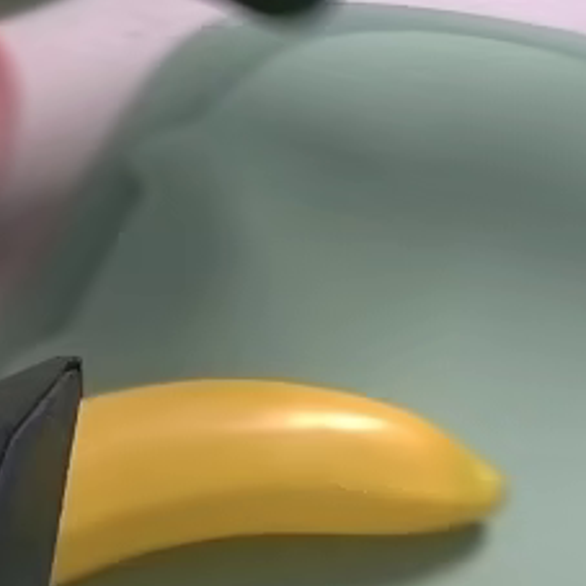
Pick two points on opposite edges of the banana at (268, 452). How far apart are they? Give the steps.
Real size ≈ 3.4 cm
Opposite edges: (258, 379), (280, 535)
Apparent size = √((280 - 258)² + (535 - 379)²) = 158 px
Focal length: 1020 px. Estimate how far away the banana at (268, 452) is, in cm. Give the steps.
Distance from the camera = focal length × real size / apparent size = 1020 × 3.4 / 158 = 21.9 cm
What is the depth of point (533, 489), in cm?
24.2
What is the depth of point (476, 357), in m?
0.272
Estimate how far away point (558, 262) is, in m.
0.297
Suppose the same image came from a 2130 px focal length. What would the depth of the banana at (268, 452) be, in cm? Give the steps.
Distance from the camera = focal length × real size / apparent size = 2130 × 3.4 / 158 = 45.8 cm
